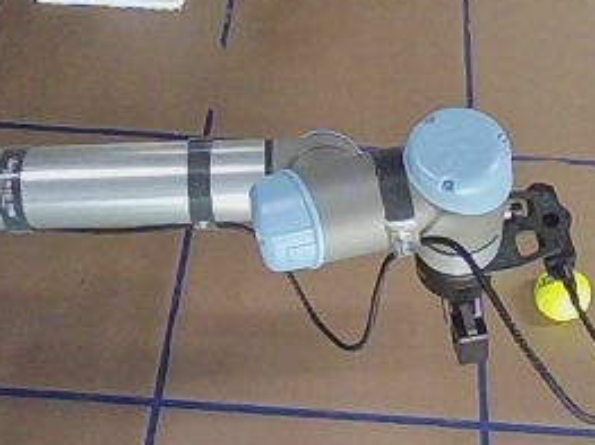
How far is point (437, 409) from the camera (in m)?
1.017
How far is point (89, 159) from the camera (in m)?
0.729
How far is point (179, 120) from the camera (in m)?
1.269
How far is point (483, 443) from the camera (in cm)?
99.4
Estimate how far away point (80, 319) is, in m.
1.083
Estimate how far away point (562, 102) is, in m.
1.293
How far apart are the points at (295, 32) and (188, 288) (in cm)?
48.6
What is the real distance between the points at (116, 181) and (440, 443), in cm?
52.4
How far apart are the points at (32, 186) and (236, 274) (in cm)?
43.6
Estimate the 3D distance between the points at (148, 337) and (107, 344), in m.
0.051
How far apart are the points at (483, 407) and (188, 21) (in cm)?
77.8
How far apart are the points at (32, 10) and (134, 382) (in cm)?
69.4
